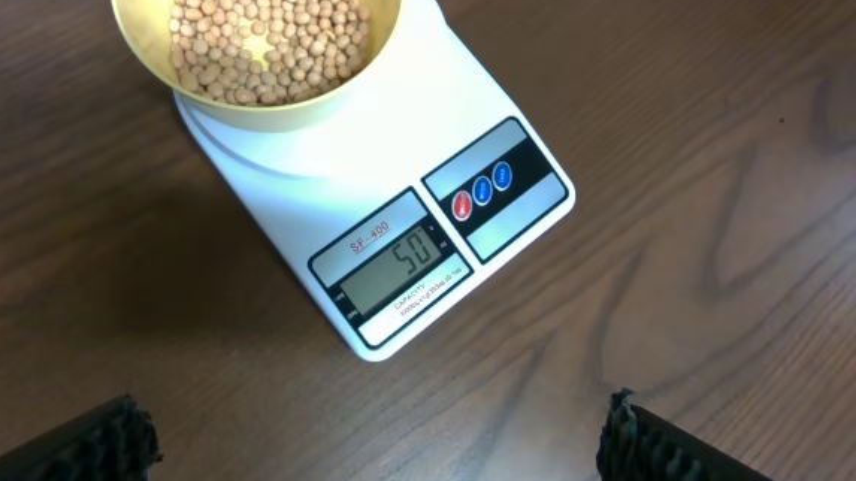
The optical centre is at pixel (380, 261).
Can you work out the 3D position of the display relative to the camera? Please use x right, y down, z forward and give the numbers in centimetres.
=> (1.3, -0.2, 24.5)
